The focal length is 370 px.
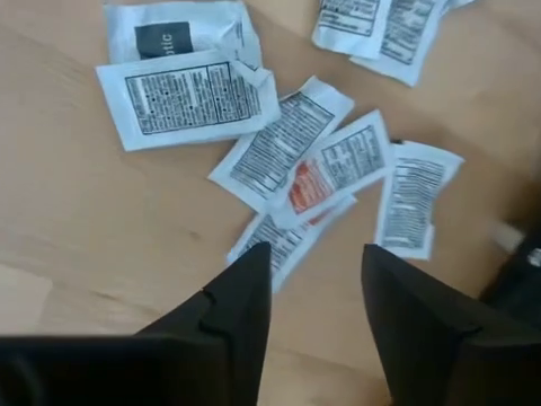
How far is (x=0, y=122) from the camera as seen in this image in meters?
0.140

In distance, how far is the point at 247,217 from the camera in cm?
16.5

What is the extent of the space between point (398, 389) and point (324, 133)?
10.0 cm

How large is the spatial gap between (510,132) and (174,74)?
0.488 ft

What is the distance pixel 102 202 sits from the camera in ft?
0.511

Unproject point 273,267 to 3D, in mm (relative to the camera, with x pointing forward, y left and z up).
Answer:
(177, -2, -31)

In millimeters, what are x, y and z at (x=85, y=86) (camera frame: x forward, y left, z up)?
(138, 68, 43)

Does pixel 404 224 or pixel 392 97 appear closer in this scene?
pixel 392 97

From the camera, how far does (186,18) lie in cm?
13.0

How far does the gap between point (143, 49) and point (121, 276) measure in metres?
0.099

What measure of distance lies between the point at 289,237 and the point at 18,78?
0.399ft

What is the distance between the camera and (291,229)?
0.169 meters

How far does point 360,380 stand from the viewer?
217 mm

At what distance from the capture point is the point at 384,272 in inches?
3.54

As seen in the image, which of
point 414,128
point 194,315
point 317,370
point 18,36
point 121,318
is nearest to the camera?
point 194,315

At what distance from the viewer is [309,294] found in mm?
187

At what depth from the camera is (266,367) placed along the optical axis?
0.670 feet

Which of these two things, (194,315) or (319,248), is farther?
(319,248)

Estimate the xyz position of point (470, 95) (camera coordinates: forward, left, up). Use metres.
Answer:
(0.154, -0.086, 0.047)

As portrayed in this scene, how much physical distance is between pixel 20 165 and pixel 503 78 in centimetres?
20.2

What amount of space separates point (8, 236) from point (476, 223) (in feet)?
0.706

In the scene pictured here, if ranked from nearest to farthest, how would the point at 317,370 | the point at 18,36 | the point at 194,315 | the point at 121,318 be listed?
the point at 194,315 < the point at 18,36 < the point at 121,318 < the point at 317,370
